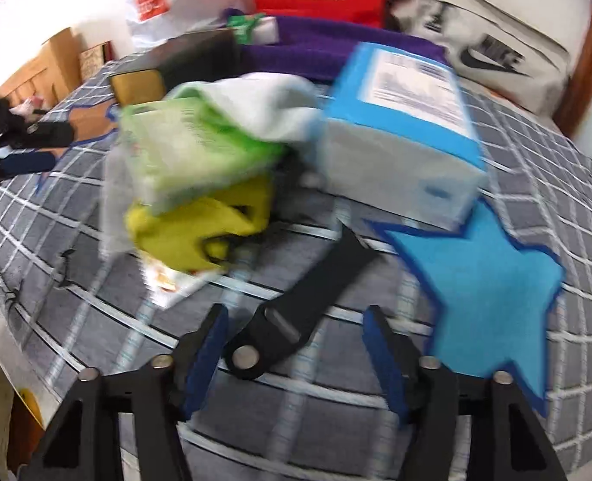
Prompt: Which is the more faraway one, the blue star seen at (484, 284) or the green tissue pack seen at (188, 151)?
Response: the blue star

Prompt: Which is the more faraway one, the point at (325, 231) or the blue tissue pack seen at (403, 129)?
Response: the point at (325, 231)

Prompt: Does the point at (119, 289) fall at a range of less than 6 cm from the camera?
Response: no

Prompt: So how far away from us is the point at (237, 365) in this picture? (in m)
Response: around 0.106 m

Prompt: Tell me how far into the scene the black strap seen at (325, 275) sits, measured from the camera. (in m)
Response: around 0.129 m

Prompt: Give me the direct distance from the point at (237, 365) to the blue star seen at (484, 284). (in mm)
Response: around 138 mm

